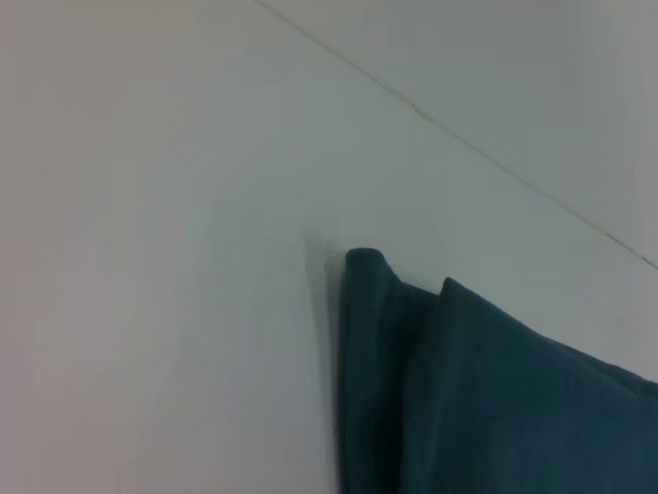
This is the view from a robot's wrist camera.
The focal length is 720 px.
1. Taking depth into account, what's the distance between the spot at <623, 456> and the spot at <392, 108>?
6.8in.
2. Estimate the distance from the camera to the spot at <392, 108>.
12.6in.
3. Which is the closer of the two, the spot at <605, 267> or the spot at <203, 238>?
The spot at <203, 238>.
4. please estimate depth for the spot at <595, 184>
16.4in.
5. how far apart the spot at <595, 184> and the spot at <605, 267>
2.6in.
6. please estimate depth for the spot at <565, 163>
15.9in.
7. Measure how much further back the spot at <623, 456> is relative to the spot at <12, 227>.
4.3in.
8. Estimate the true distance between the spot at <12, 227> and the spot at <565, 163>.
12.2in.
